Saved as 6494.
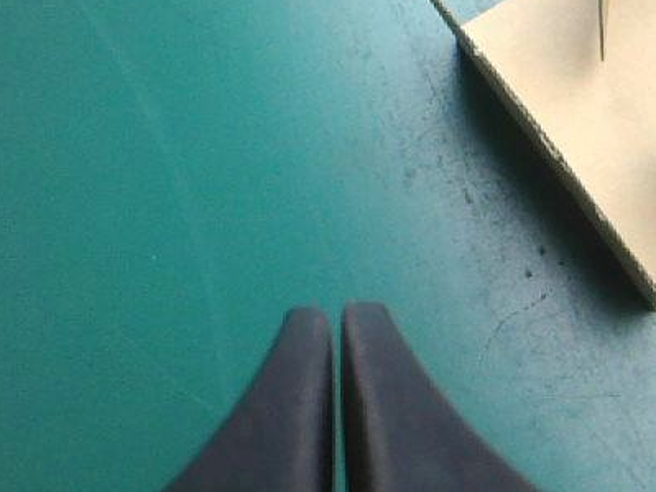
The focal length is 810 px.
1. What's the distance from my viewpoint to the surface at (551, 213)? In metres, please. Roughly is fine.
0.40 meters
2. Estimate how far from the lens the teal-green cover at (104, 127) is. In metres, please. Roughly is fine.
0.48 meters
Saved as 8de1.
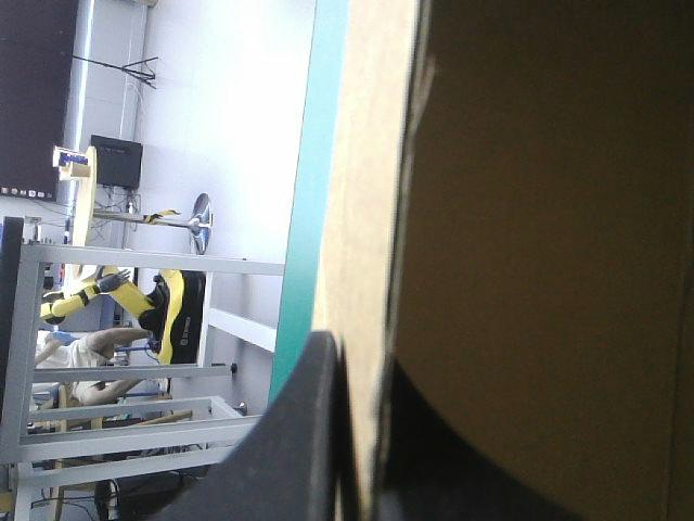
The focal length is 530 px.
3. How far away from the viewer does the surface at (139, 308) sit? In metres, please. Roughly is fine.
2.93 meters
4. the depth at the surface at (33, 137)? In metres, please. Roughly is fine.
4.40 meters
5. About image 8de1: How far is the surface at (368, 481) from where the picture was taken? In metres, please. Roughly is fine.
0.07 meters
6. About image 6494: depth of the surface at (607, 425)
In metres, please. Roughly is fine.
0.38 meters
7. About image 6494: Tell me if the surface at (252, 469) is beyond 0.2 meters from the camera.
no
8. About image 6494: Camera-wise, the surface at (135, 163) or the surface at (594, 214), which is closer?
the surface at (594, 214)
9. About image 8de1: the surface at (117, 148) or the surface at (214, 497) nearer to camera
the surface at (214, 497)
